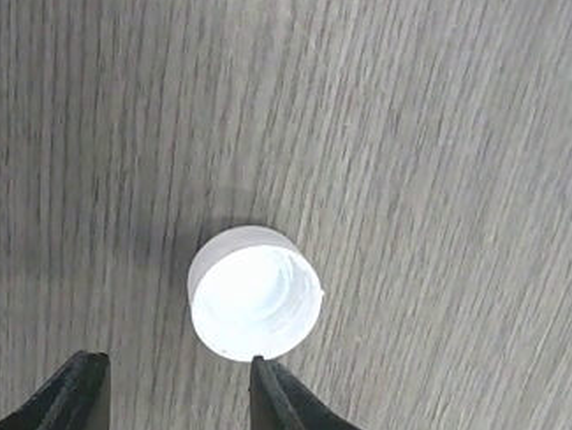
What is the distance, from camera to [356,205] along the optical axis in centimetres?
17.4

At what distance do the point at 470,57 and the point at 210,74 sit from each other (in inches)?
2.34

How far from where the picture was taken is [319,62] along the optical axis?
158 millimetres

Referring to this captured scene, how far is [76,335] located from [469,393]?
0.11 metres

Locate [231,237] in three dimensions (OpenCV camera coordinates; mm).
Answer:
(-13, 5, 164)

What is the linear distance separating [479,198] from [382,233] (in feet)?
0.08

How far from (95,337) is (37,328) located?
1.5cm

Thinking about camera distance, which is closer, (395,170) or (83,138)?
(83,138)

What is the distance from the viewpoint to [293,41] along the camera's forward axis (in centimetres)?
15.5

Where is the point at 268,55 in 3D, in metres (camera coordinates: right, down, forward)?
(-0.004, -0.034, 0.155)

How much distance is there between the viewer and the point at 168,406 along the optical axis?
183 mm

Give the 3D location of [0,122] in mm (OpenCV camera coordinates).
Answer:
(-62, -20, 146)

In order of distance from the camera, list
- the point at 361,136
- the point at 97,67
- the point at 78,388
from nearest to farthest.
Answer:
the point at 78,388 < the point at 97,67 < the point at 361,136

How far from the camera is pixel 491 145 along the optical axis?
6.93 inches

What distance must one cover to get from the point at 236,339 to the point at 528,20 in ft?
0.32

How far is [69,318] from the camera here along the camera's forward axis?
167 mm

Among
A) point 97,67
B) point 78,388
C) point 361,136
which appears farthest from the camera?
point 361,136

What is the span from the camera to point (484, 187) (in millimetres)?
180

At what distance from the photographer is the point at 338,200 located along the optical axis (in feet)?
0.56

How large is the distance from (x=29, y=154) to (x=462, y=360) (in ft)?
0.43

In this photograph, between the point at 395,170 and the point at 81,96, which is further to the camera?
the point at 395,170

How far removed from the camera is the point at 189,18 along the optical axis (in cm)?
14.8
